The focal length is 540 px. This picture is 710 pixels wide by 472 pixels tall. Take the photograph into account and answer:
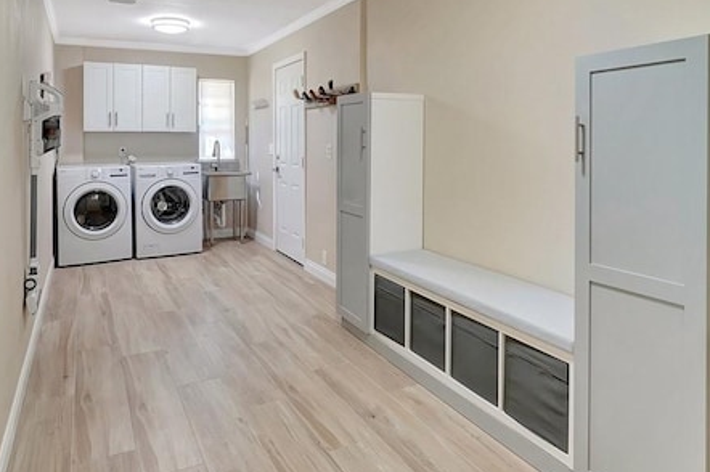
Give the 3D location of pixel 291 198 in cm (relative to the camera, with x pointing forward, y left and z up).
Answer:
(606, 71, 43)

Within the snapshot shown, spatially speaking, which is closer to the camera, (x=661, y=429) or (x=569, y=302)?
(x=661, y=429)

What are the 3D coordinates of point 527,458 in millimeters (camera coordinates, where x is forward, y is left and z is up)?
(2406, -734, -944)

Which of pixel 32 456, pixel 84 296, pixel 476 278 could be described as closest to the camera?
pixel 32 456

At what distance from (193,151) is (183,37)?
1.54 meters

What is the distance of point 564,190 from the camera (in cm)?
272

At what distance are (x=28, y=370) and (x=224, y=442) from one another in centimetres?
141

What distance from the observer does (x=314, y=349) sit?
3607 mm

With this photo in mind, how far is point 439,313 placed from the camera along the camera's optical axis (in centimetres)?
296

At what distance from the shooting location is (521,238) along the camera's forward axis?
3.01m

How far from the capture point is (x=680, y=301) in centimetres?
174

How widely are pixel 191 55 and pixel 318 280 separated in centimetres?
376

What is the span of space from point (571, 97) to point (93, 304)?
3.94m

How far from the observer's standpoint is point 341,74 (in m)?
4.73

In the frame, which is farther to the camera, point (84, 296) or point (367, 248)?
point (84, 296)

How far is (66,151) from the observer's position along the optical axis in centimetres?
648

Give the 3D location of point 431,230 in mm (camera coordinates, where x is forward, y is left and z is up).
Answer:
(3777, -523, 43)

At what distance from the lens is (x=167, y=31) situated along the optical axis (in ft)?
18.4

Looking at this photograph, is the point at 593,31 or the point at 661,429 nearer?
the point at 661,429

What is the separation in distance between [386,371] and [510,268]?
0.95 meters

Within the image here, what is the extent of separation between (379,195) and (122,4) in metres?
3.12

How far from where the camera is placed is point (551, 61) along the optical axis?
272cm

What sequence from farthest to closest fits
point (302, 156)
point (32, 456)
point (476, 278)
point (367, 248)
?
point (302, 156), point (367, 248), point (476, 278), point (32, 456)
